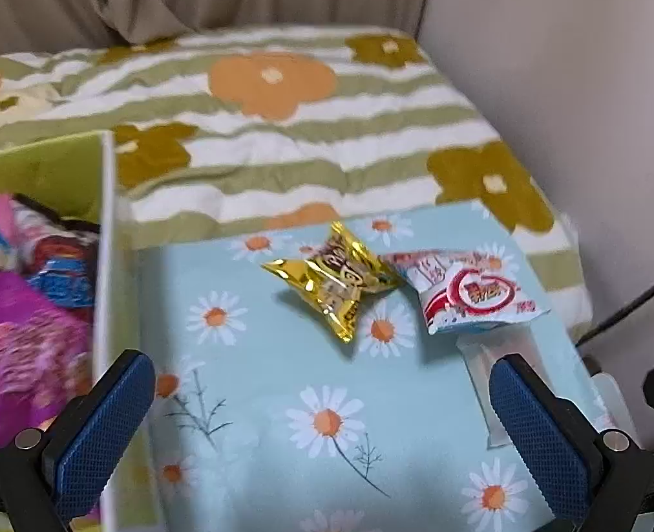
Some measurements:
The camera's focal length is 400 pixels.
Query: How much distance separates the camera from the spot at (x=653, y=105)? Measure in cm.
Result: about 52.3 centimeters
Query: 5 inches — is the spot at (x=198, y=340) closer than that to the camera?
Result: no
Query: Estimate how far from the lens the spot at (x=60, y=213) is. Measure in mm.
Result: about 311 millimeters
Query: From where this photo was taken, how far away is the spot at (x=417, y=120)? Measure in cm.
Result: about 82.7 centimeters
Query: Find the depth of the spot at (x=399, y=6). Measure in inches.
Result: about 45.6 inches
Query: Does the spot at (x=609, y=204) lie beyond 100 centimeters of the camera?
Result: no
